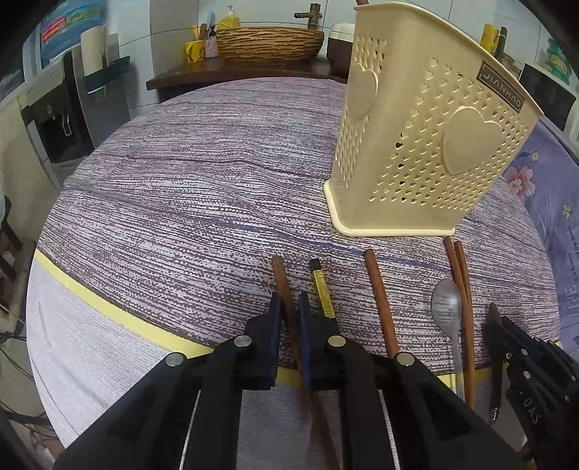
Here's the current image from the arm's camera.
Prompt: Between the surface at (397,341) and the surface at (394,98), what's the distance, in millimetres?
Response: 133mm

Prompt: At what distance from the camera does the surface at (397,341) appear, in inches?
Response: 4.6in

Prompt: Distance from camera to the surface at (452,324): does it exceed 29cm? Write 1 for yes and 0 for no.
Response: 0

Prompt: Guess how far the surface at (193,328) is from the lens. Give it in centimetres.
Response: 11.4cm

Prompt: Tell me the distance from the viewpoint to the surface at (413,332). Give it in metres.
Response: 0.123m

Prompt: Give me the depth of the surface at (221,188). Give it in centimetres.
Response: 17.8cm

